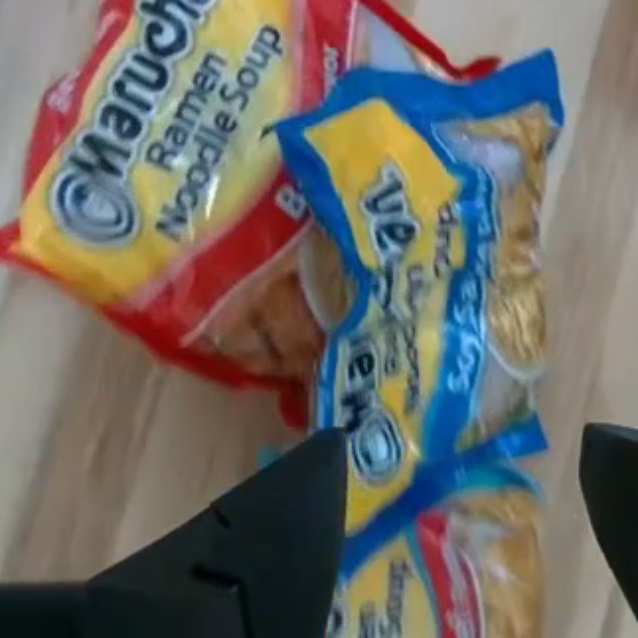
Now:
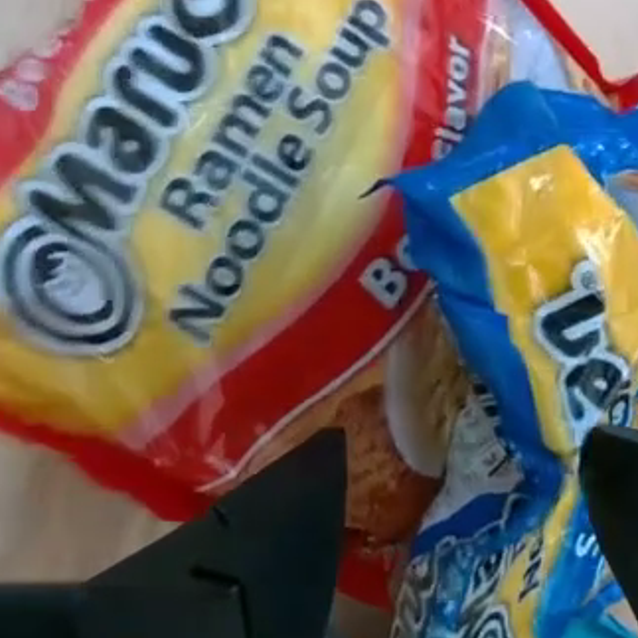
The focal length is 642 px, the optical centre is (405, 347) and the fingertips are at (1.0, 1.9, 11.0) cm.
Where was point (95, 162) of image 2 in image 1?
[106, 136]
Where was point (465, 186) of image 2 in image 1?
[312, 126]
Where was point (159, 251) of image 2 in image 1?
[146, 186]
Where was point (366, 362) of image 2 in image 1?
[283, 254]
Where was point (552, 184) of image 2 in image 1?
[368, 123]
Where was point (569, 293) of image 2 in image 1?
[381, 185]
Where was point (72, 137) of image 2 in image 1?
[91, 123]
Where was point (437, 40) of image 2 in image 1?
[315, 48]
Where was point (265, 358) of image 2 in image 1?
[217, 251]
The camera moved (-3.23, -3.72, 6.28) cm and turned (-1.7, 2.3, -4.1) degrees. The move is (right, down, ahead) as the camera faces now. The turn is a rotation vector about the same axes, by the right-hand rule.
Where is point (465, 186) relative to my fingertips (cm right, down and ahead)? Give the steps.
In image 1: (312, 126)
Lens distortion: small
With the camera's turn undone = (312, 126) rotated by (1.7, -2.3, 4.1) degrees = (301, 96)
Disparity in x = 301 - 465 = -164 px
Pixels from centre = 301 - 405 = -104 px
Depth = (focal length · move right - pixels from centre · move ahead) / disparity = (642 · (-3.23) - (-104) · 6.28) / (-164) = (-2073.66 - (-653.12)) / (-164) = -1420.54 / (-164) = 8.7 cm
Right of the camera = (x - centre x) · depth / focal length = (465 - 405) · 8.7 / 642 = 0.8 cm
Down from the camera = (y - centre y) · depth / focal length = (186 - 347) · 8.7 / 642 = -2.2 cm
Offset = (right, down, depth) - fingertips = (0.8, -2.2, 8.7) - (1.0, 1.9, 11.0) = (-0.2, -4.1, -2.3) cm
Between the fingers? no
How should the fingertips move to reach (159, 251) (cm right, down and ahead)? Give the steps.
In image 1: (146, 186)
Lens distortion: small
With the camera's turn undone = (146, 186) rotated by (1.7, -2.3, 4.1) degrees = (126, 143)
Disparity in y = 143 - 251 = -108 px
Pixels from centre = 143 - 347 = -204 px
Depth = (focal length · move down - pixels from centre · move ahead) / disparity = (642 · (-3.72) - (-204) · 6.28) / (-108) = (-2388.24 - (-1281.12)) / (-108) = -1107.12 / (-108) = 10.3 cm
Right of the camera = (x - centre x) · depth / focal length = (159 - 405) · 10.3 / 642 = -3.9 cm
Down from the camera = (y - centre y) · depth / focal length = (251 - 347) · 10.3 / 642 = -1.5 cm
Offset = (right, down, depth) - fingertips = (-3.9, -1.5, 10.3) - (1.0, 1.9, 11.0) = (-4.9, -3.4, -0.7) cm
Between the fingers? no
